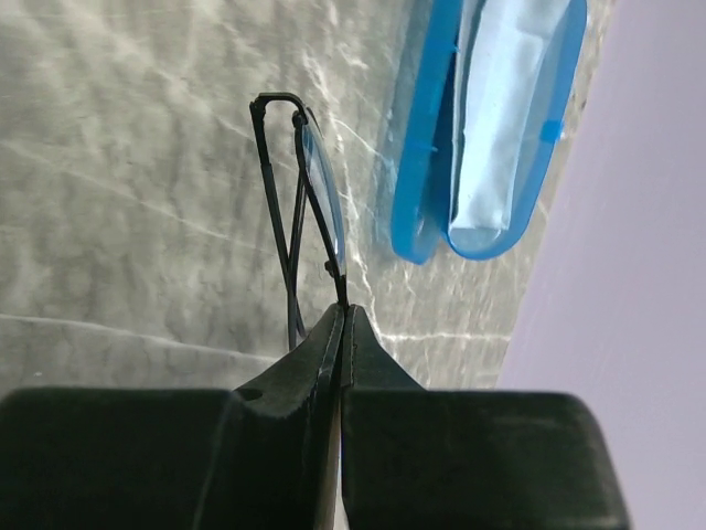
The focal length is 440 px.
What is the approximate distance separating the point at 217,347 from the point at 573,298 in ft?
1.517

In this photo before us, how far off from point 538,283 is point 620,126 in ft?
0.642

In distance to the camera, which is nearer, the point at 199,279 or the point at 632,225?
the point at 199,279

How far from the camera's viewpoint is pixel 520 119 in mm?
256

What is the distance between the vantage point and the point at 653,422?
1.531 feet

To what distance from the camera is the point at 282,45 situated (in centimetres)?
14.6

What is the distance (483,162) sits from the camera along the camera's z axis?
0.846 feet

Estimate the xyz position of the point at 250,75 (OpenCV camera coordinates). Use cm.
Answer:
(-3.6, -6.1, 14.0)

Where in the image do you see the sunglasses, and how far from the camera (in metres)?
(321, 193), 0.151 metres

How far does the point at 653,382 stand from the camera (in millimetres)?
465

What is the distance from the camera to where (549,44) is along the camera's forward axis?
0.240 metres

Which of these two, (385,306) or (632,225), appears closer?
(385,306)

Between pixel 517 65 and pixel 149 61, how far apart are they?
20.3 cm

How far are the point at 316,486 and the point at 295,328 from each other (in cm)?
13.2

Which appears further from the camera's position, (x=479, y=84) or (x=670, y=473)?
(x=670, y=473)

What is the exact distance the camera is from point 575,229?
506mm

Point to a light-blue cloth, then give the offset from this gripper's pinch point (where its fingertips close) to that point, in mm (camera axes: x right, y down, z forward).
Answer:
(496, 110), offset (84, -106, 100)

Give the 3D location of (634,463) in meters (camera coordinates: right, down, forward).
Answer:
(0.306, 0.224, 0.480)

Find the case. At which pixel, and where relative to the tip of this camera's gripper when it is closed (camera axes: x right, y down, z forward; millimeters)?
(425, 166), offset (34, -62, 48)

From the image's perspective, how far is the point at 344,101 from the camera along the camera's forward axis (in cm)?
17.8
